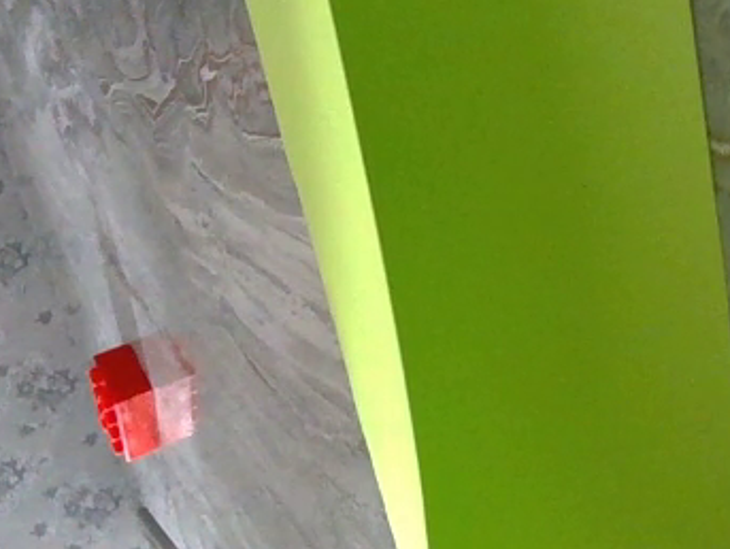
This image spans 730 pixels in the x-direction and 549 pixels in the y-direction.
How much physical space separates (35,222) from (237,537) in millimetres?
386

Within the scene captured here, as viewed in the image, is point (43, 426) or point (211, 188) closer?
point (211, 188)

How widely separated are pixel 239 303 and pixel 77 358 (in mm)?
549

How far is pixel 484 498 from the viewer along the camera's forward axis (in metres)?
0.087

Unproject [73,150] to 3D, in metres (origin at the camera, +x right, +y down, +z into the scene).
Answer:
(-0.130, -0.056, 0.385)

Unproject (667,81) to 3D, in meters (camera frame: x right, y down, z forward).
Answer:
(0.028, -0.018, 0.074)

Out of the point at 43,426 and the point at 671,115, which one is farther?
the point at 43,426

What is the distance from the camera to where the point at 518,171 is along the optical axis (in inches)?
3.06

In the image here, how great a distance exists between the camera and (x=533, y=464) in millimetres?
86

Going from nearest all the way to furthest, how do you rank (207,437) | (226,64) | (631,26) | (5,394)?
(631,26) → (226,64) → (207,437) → (5,394)

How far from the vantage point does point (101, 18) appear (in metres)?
0.260

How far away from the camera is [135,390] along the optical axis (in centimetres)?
42.2

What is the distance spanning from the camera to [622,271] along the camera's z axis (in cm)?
7.9

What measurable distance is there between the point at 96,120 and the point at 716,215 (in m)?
0.281

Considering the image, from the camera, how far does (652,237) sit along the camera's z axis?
0.078 metres

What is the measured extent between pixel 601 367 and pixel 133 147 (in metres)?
0.229

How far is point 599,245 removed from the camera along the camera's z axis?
7.9 cm
